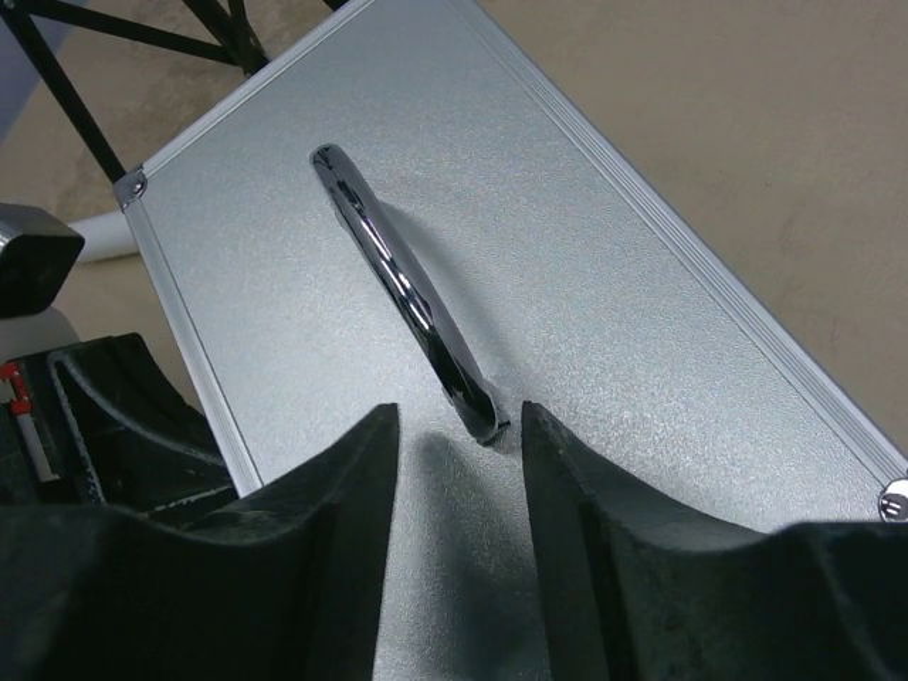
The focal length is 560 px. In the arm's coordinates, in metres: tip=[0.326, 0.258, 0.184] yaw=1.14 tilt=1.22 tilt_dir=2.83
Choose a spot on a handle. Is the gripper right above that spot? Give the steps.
Handle: at (392, 261)
Spot straight below the gripper: (460, 416)
Gap right in the picture ≈ -0.009 m
Gap up in the picture ≈ 0.033 m
Picture right, in the arm's axes = (cos(yaw), sin(yaw)) = (cos(1.14), sin(1.14)) = (0.418, 0.909)
Picture up, in the arm's axes = (-sin(yaw), cos(yaw)) = (-0.909, 0.418)
Move = gap right · picture right + gap up · picture up = -0.009 · (0.418, 0.909) + 0.033 · (-0.909, 0.418) = (-0.034, 0.006) m
Target = tip + move = (0.326, 0.258) + (-0.034, 0.006) = (0.292, 0.264) m
Length of the move = √((-0.034)² + 0.006²) = 0.035 m
Lined up (within 0.02 m)? 0.035 ≥ 0.02, so no
